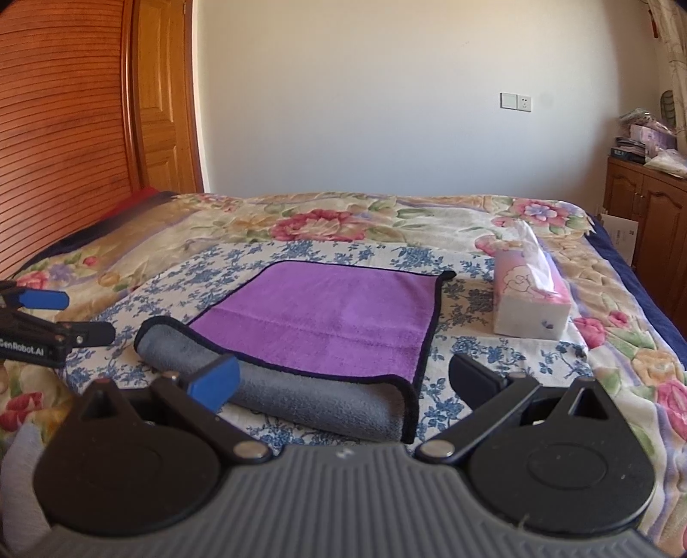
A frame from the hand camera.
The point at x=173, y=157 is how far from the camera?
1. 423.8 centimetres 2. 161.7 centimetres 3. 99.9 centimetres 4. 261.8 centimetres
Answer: 2. 161.7 centimetres
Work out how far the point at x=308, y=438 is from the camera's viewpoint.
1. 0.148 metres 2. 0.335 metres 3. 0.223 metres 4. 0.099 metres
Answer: 3. 0.223 metres
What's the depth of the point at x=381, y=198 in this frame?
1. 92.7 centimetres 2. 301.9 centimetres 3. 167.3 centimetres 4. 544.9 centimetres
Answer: 1. 92.7 centimetres
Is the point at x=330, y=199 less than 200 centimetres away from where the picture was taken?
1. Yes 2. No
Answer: 1. Yes
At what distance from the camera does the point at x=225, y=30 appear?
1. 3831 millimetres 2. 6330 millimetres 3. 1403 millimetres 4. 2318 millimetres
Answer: 3. 1403 millimetres
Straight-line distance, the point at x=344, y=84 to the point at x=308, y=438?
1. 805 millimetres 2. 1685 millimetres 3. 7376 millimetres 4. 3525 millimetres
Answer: 2. 1685 millimetres
